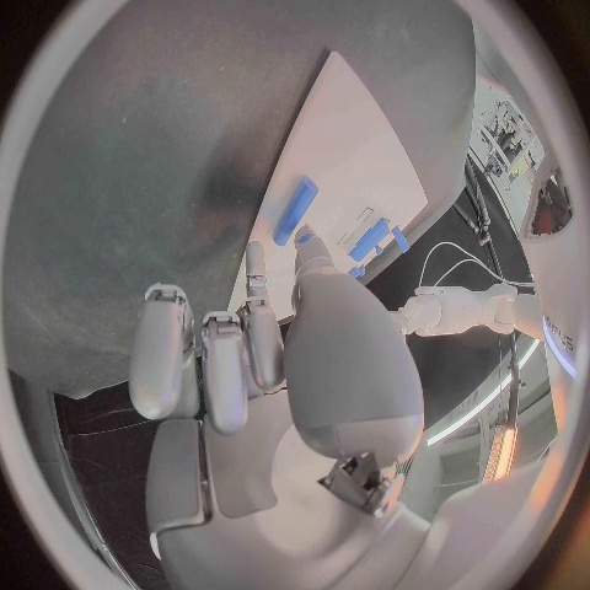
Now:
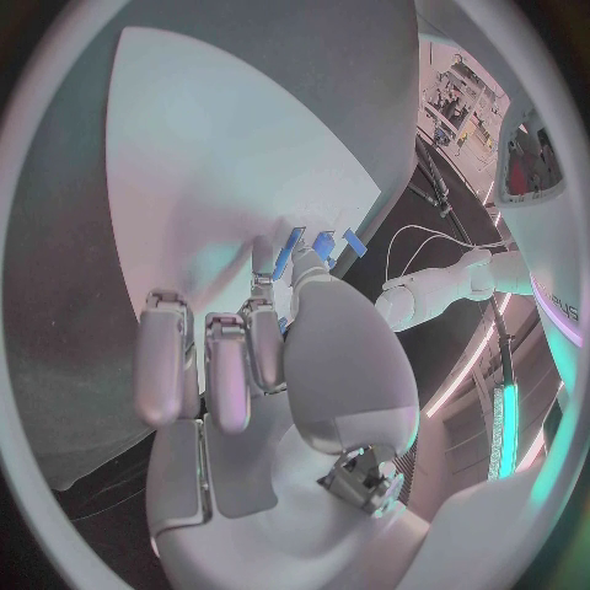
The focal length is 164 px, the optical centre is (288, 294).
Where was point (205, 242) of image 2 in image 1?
[318, 194]
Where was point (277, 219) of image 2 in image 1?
[358, 197]
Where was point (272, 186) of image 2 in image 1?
[363, 173]
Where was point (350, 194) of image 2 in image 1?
[405, 196]
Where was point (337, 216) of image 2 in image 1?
[392, 211]
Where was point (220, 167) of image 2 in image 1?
[344, 151]
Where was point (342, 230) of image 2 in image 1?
[392, 224]
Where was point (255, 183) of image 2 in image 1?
[356, 168]
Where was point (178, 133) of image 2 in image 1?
[335, 123]
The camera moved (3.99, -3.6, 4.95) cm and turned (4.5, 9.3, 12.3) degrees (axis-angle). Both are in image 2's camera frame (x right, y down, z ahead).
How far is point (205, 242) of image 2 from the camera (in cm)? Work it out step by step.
Match in image 1: (318, 194)
Lens distortion: too large to triangulate
Estimated depth ≈ 9.1 cm
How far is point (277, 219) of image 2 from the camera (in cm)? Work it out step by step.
Match in image 1: (358, 197)
Lens distortion: too large to triangulate
Estimated depth ≈ 12.6 cm
